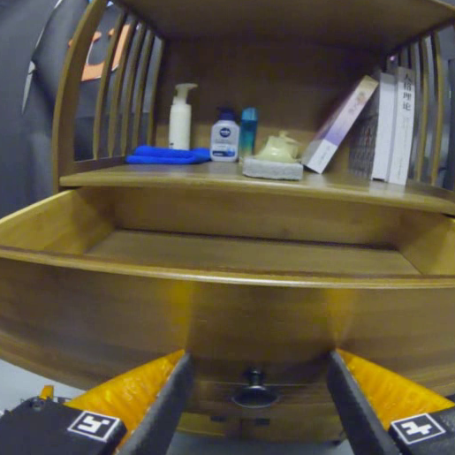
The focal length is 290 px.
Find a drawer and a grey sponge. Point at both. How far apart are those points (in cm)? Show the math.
Drawer: pixel (125, 273), depth: about 12.5 cm
Grey sponge: pixel (269, 170), depth: about 33.0 cm
Difference across the image: about 13.8 cm
Depth difference = 33.0 - 12.5 = 20.5 cm
Total distance = sqrt(difference across the image^2 + depth difference^2) = sqrt(13.8^2 + 20.5^2) = 24.7 cm
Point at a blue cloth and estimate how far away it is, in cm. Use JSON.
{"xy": [147, 154], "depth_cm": 48.1}
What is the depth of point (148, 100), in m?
0.552
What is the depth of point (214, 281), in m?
0.127
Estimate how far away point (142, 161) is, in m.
0.472
